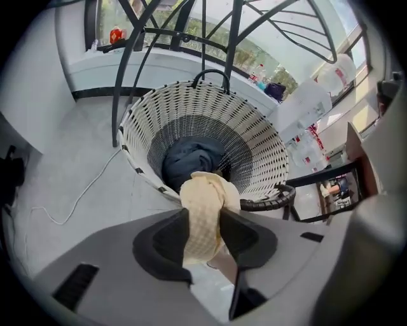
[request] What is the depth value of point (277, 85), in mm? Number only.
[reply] 795
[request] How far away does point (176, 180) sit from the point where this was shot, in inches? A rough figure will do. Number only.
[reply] 13
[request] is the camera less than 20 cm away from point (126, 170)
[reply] No
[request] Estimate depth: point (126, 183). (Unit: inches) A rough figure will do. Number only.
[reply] 15
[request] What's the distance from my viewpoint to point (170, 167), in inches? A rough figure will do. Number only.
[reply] 13
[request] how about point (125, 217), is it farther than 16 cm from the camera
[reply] Yes
